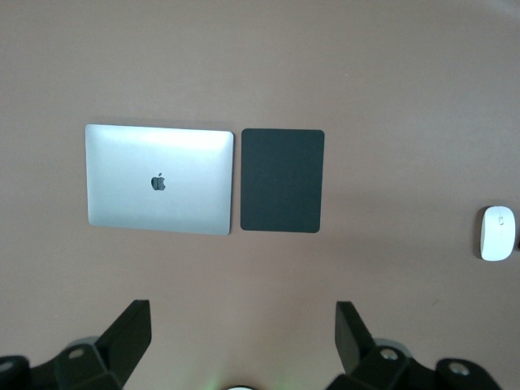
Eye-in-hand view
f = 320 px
<question>Coming at the closed silver laptop from the same side as the white mouse: is that the left or right in the camera image?</question>
<answer>Right</answer>
<question>Which way, left or right, should you tell someone standing in front of the camera and facing it to turn so the white mouse is straight ahead?</question>
<answer>Left</answer>
